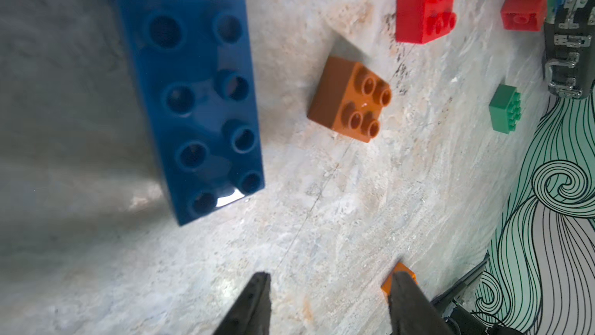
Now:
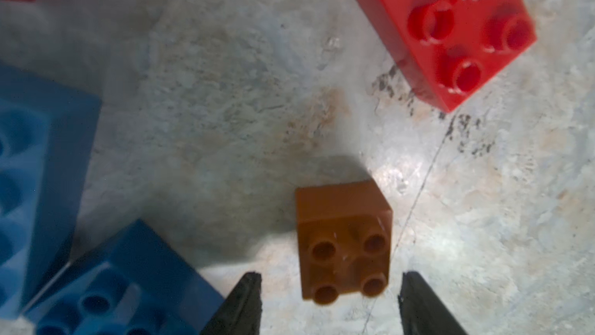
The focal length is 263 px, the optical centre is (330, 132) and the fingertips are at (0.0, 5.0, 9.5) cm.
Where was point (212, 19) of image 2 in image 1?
out of view
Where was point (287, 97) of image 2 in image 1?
out of view
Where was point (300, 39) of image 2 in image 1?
out of view
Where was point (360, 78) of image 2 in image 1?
[382, 7]
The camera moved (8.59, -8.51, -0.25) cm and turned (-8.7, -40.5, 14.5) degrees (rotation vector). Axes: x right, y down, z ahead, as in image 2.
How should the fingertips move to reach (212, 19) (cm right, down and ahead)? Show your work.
Same point in image 1: out of view, so can't triangulate
Depth by eye: about 8.0 cm
Right of the camera: about -3.6 cm
Down from the camera: about -3.2 cm
From the fingertips = (right, down, depth) - fingertips = (-3.6, -3.2, 8.0) - (0.0, 5.0, 9.5) = (-3.6, -8.2, -1.5) cm
Between the fingers? no
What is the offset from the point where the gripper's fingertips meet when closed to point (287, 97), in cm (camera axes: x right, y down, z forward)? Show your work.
Same point in image 1: out of view, so can't triangulate
Depth by eye: about 9.1 cm
Right of the camera = (x - centre x) * depth / focal length = (287 - 330) * 9.1 / 263 = -1.5 cm
Down from the camera = (y - centre y) * depth / focal length = (97 - 132) * 9.1 / 263 = -1.2 cm
From the fingertips = (right, down, depth) - fingertips = (-1.5, -1.2, 9.1) - (0.0, 5.0, 9.5) = (-1.5, -6.2, -0.4) cm
Between the fingers? no
